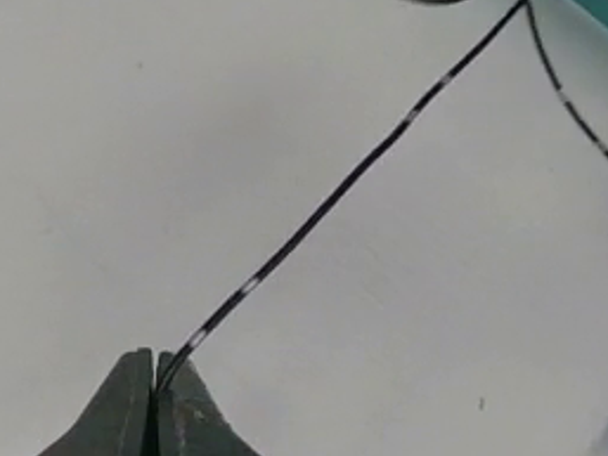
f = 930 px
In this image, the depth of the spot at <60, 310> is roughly 35.2 cm.
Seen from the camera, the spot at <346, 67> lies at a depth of 47.0 cm.
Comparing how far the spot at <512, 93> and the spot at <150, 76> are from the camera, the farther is the spot at <512, 93>.
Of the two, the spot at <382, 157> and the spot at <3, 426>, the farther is the spot at <382, 157>.
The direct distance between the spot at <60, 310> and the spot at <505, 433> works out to 19.3 cm.
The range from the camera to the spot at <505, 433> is 40.1 cm.
